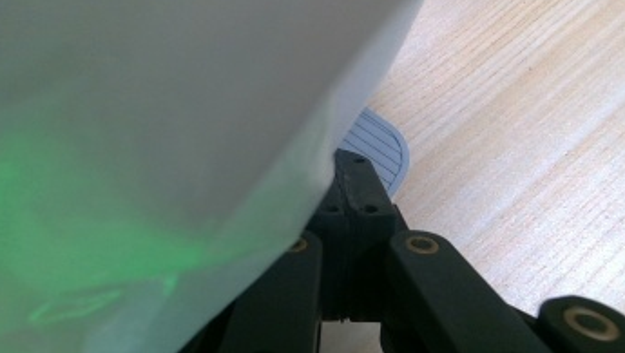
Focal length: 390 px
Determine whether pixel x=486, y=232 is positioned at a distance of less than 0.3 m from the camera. Yes
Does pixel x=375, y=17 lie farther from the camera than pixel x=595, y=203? Yes
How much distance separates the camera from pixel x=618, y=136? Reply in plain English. I'd estimate 0.124 m.
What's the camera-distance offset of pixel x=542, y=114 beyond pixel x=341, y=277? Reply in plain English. Looks like 0.050 m.
